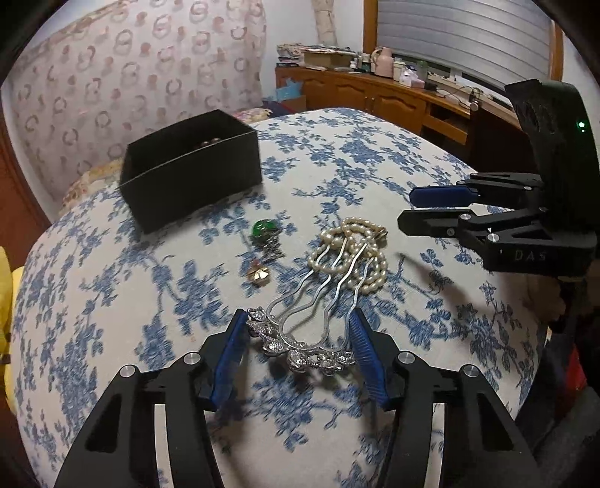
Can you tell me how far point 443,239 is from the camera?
17.2 cm

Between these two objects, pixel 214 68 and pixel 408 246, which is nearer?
pixel 408 246

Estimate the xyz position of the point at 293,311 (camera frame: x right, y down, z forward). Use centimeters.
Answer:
(-0.4, 3.4, 13.6)

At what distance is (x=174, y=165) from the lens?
0.506ft

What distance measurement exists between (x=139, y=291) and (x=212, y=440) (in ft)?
0.38

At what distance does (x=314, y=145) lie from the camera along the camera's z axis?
276mm

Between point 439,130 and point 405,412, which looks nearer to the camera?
point 405,412

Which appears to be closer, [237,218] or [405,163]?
[237,218]

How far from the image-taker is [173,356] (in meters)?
0.12

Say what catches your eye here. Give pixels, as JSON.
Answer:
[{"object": "pearl strand", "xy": [353, 252]}]

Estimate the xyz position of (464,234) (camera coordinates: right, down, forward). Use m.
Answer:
(0.096, -0.012, 0.109)

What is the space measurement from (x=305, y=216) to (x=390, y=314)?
102 mm

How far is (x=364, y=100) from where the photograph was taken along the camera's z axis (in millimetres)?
1216

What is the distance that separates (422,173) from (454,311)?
7.16 inches

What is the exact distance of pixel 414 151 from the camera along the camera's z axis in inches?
11.07

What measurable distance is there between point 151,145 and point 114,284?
17.8 centimetres

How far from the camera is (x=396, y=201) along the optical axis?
7.97 inches

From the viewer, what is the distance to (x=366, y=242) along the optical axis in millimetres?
163
